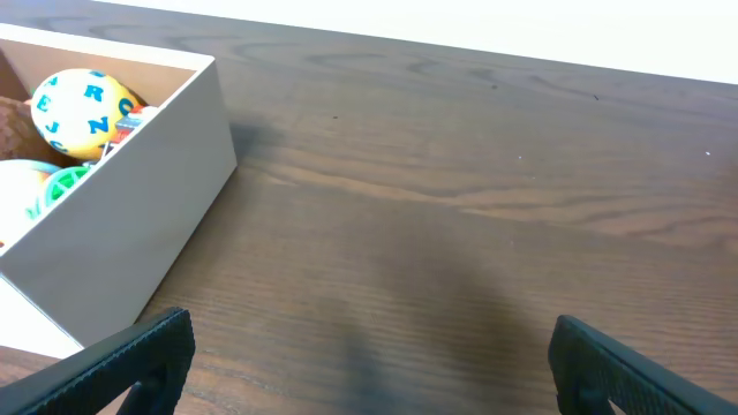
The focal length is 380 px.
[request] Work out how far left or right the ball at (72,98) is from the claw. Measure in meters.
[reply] Just about 0.200m to the left.
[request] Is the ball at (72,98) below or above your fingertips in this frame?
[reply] In the frame, the ball at (72,98) is above the fingertips.
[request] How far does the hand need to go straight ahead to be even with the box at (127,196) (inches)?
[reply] Close to 4.5in.
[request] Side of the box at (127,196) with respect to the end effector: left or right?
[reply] Hmm, left.
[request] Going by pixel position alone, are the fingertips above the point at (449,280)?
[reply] No.
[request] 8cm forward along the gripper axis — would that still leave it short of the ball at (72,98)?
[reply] yes
